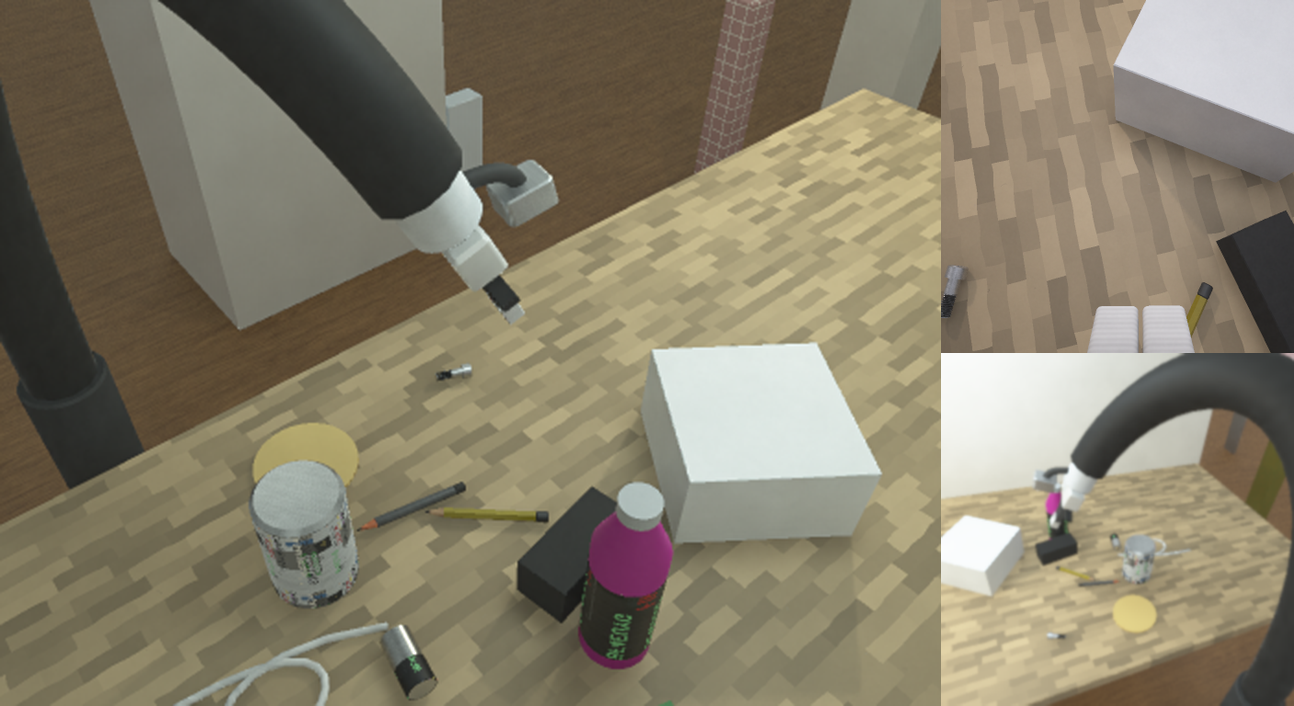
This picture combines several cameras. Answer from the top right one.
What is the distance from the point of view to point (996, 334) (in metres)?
0.27

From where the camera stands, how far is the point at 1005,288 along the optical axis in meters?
0.28

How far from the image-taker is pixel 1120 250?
28.4 centimetres

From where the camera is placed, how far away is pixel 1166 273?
0.28 m

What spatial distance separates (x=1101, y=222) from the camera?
0.29m

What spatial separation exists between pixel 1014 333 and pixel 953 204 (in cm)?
11.9

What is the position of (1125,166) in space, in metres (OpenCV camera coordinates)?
(0.008, -0.009, 0.305)

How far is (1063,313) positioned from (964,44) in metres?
0.27

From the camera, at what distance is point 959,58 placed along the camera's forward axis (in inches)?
13.37

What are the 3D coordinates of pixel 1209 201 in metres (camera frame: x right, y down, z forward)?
(0.082, 0.023, 0.295)

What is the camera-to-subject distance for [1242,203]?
0.29m

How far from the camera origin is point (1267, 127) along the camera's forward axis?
0.23 metres

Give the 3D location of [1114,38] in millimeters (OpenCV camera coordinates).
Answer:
(-2, -142, 345)

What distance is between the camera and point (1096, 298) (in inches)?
10.75

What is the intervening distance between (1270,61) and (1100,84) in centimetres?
15.8

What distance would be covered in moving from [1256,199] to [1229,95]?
112 mm
